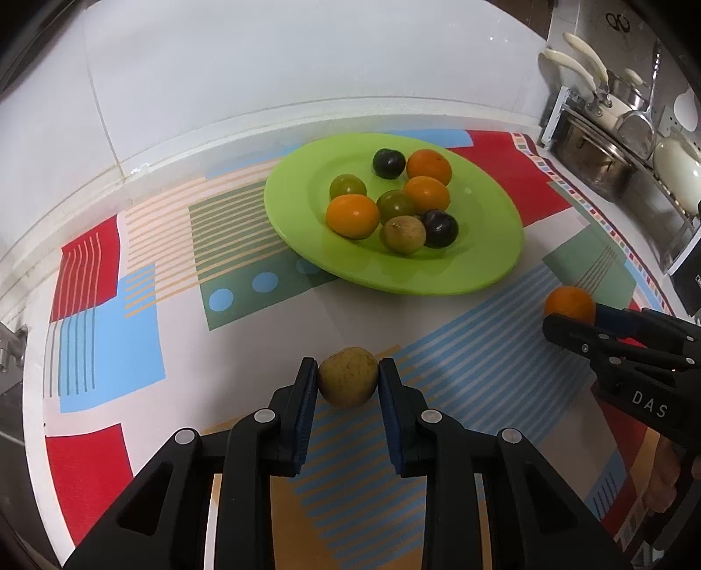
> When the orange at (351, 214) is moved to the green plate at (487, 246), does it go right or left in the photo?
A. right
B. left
A.
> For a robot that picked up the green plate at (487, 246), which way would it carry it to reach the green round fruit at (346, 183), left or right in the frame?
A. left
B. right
A.
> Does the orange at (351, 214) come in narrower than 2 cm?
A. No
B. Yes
A.
